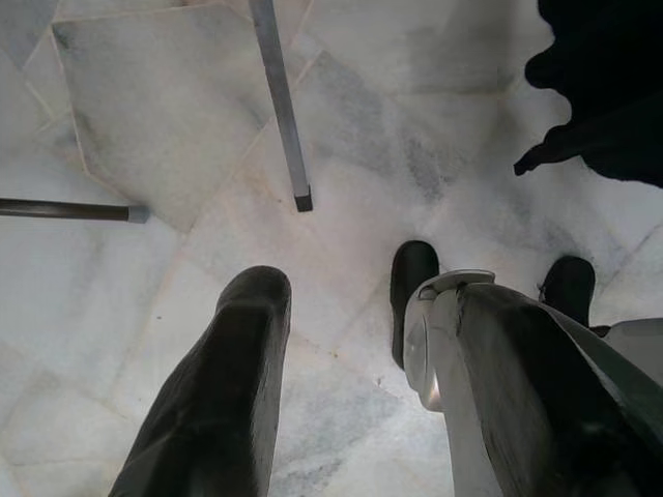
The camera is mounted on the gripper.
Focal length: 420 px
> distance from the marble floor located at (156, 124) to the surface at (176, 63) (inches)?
3.7 inches
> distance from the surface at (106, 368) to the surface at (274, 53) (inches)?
21.1 inches
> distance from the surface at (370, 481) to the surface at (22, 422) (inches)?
21.7 inches
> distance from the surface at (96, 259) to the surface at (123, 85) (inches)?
10.3 inches
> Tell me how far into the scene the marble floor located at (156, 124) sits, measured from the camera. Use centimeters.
61.7 centimeters
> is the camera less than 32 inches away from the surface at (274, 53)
yes
